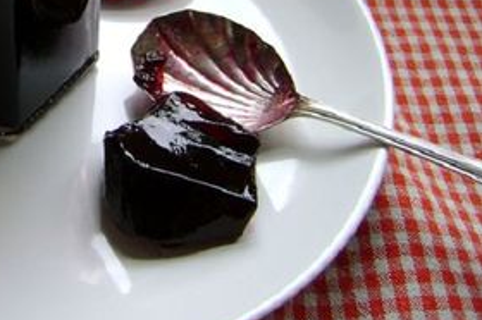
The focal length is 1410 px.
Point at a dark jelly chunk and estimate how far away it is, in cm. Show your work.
Pixel: (181, 176)
Opposite edges: (105, 153), (255, 196)
Apparent size = √((255 − 105)² + (196 − 153)²) = 156 px
True size ≈ 4.1 cm
Distance from the camera = focal length × true size / apparent size = 1410 × 4.1 / 156 = 37.1 cm
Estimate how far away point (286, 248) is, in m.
0.367
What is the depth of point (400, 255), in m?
0.387
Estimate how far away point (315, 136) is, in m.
0.394
